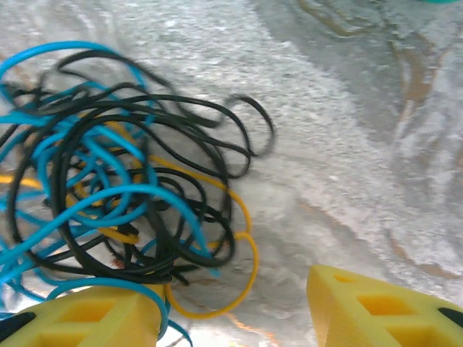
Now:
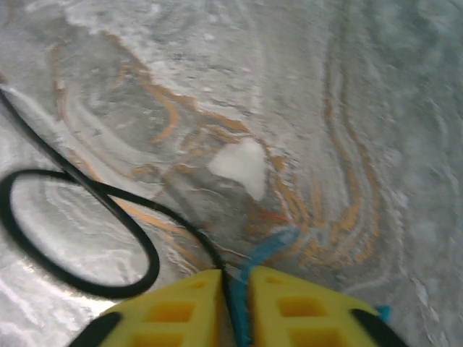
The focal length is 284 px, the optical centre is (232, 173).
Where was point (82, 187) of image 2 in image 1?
out of view
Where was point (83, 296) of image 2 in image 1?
out of view
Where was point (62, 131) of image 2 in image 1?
out of view
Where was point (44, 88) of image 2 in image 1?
out of view
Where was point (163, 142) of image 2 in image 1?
out of view
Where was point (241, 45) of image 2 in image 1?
out of view
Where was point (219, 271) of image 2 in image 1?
on the gripper
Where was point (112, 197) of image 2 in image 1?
out of view
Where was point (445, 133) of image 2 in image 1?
[92, 28]
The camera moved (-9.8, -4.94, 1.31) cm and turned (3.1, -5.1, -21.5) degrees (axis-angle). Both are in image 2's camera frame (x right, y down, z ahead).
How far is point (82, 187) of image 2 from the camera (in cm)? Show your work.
Same point in image 1: out of view, so can't triangulate
Depth ≈ 9.7 cm
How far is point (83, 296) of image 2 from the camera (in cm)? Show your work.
Same point in image 1: out of view, so can't triangulate
Depth ≈ 9.5 cm
